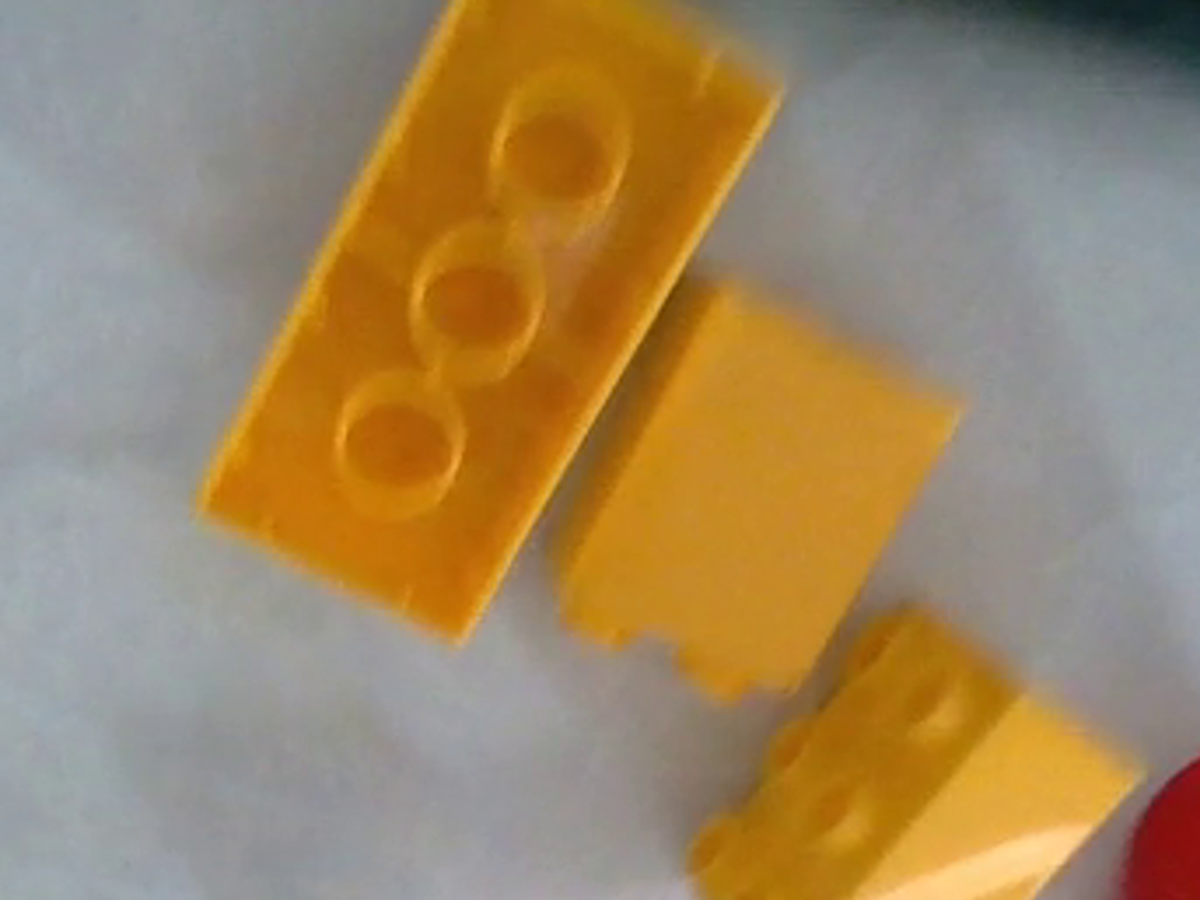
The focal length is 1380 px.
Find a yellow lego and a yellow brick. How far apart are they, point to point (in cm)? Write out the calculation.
Yellow lego: pixel (568, 145), depth ~ 13.1 cm
Yellow brick: pixel (767, 457), depth ~ 14.9 cm
Offset in the image plane ~ 3.5 cm
Depth offset = 14.9 - 13.1 = 1.8 cm
Straight-line distance = sqrt(offset in the image plane**2 + depth offset**2) = sqrt(3.5**2 + 1.8**2) = 3.9 cm
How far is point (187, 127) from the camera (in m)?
0.145
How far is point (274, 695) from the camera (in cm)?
16.9
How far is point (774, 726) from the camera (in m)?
0.178
